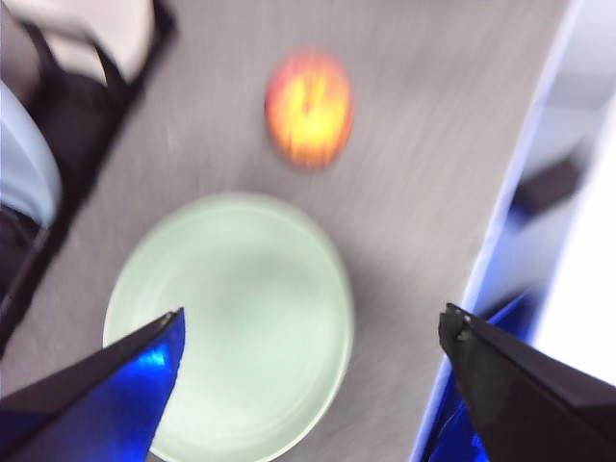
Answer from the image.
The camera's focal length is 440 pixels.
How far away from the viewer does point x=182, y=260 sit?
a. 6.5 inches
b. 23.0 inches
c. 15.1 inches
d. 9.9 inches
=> c. 15.1 inches
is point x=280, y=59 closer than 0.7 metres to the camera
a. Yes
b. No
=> a. Yes
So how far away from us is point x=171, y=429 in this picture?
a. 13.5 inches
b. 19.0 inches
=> a. 13.5 inches
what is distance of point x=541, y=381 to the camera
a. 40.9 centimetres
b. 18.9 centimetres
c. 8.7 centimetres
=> c. 8.7 centimetres
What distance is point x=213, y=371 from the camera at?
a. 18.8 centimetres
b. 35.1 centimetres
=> b. 35.1 centimetres
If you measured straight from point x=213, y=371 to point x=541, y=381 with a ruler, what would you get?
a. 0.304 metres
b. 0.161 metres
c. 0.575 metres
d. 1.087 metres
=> a. 0.304 metres
